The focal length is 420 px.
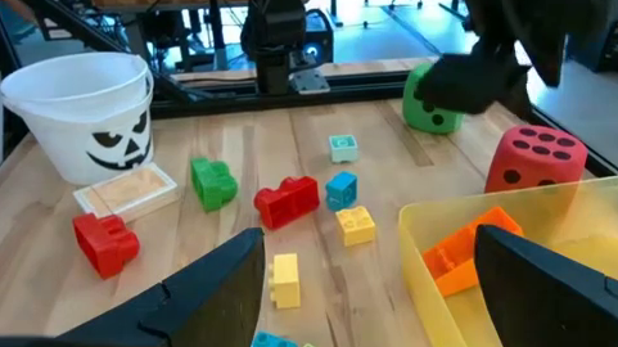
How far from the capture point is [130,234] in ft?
1.317

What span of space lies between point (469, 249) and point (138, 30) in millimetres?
1712

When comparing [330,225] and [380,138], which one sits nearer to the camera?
[330,225]

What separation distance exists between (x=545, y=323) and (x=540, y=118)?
0.610 meters

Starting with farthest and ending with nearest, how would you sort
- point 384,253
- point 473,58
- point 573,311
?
point 384,253 > point 473,58 > point 573,311

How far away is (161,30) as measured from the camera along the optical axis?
8.354ft

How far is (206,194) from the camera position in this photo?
0.450 meters

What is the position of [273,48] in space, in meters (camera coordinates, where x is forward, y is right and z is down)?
(0.623, -0.051, -0.184)

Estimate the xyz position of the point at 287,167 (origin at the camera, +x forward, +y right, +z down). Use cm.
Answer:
(53.0, -2.6, -0.7)

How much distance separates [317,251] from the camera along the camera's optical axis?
40.5 centimetres

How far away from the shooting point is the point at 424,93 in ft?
1.065

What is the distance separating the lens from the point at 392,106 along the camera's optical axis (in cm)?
66.9

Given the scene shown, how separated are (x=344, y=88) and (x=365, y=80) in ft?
0.188

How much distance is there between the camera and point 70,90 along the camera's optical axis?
53.6 cm

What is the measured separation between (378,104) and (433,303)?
17.13 inches

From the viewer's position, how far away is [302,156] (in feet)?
1.814

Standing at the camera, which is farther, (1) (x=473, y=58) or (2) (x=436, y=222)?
(2) (x=436, y=222)

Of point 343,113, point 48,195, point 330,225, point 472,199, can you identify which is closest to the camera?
point 472,199

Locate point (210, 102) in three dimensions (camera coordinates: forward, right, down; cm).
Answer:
(66.0, -15.1, -11.0)

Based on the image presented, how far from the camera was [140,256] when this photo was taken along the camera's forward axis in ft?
1.344

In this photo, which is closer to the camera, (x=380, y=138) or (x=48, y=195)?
(x=48, y=195)

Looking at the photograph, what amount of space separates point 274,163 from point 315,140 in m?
0.077

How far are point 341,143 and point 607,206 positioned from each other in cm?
29.8
